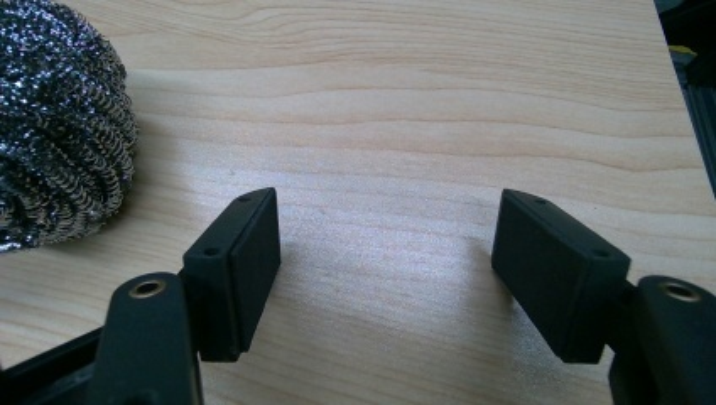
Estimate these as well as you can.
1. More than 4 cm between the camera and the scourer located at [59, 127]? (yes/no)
Yes
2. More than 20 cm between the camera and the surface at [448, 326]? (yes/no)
No
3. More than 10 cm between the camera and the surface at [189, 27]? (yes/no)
Yes
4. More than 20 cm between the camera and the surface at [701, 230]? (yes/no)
No
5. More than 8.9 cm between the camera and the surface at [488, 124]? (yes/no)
Yes
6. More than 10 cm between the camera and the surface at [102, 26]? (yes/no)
Yes
